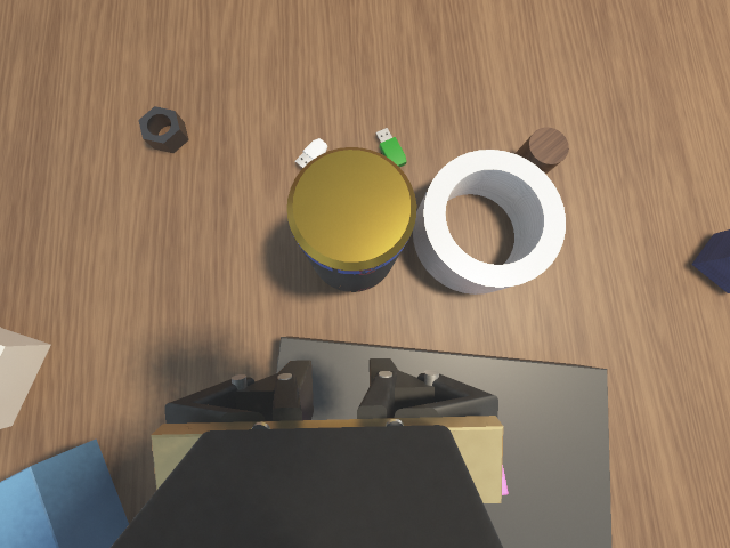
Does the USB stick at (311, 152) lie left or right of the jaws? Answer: To center on the USB stick at (311, 152), the arm must translate left.
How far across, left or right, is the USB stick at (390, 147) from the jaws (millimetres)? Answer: Laterally, the USB stick at (390, 147) lies away from the gripper tips by 34 millimetres to the right.
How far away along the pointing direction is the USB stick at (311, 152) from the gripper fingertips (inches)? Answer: Looking down the gripper's axis, the fingertips are behind the USB stick at (311, 152) by 7 inches.
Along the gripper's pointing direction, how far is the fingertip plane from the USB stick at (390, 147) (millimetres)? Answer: The approach depth from the fingertips to the USB stick at (390, 147) is about 188 millimetres.
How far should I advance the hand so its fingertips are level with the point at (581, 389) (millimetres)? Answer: The forward distance from the fingertips along the gripper's pointing direction to the point at (581, 389) is 104 millimetres.
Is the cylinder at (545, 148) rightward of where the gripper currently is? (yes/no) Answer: yes
